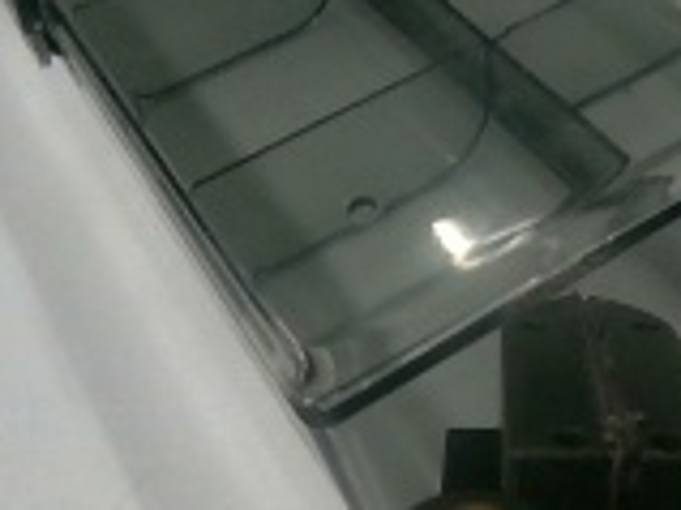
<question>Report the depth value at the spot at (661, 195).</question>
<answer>10.3 cm</answer>
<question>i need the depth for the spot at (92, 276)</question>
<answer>18.0 cm</answer>
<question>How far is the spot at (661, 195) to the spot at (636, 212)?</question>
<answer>0.4 cm</answer>
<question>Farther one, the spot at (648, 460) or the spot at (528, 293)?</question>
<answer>the spot at (528, 293)</answer>
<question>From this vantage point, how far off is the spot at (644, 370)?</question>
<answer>8.2 cm</answer>
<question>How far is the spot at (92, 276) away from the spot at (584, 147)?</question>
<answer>9.2 cm</answer>
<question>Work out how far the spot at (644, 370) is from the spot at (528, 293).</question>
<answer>1.8 cm</answer>
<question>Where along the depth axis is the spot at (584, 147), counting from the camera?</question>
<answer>15.4 cm</answer>
